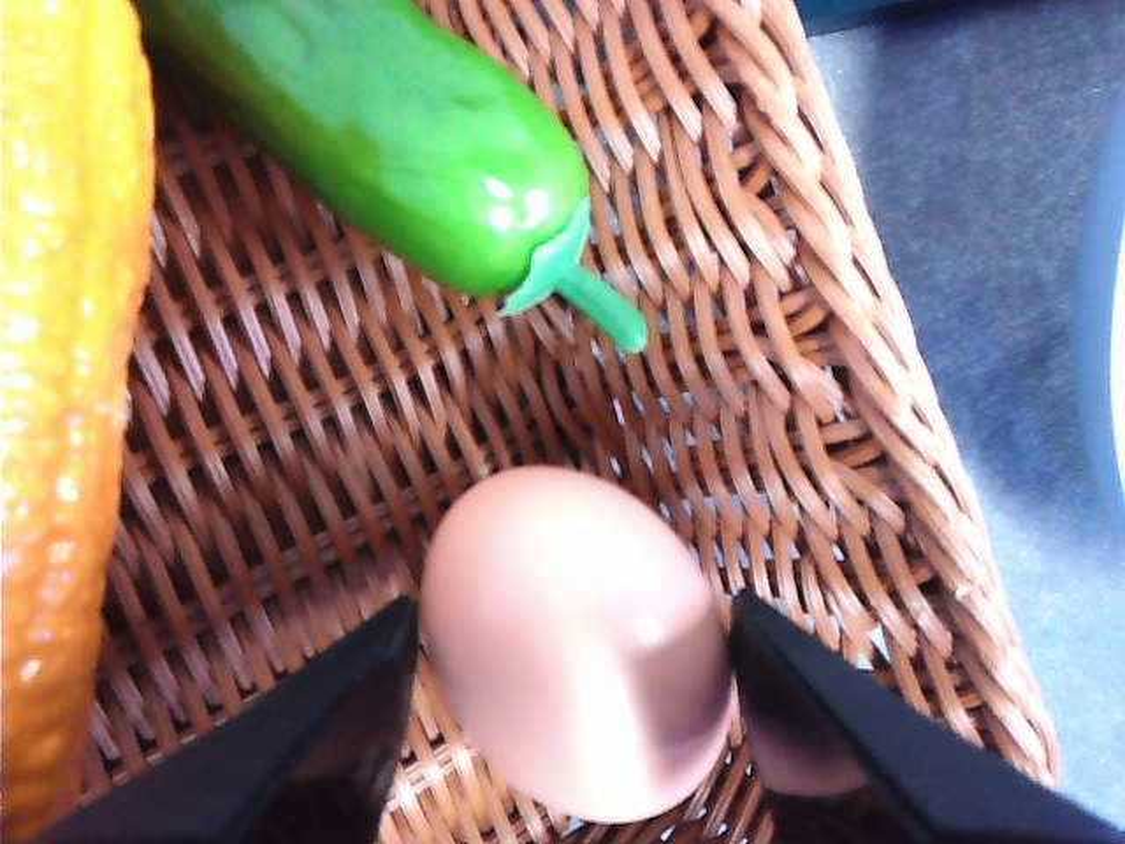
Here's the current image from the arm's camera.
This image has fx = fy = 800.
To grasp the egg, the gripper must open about 4 cm.
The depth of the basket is 14 cm.
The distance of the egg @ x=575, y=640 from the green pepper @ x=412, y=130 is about 7 cm.
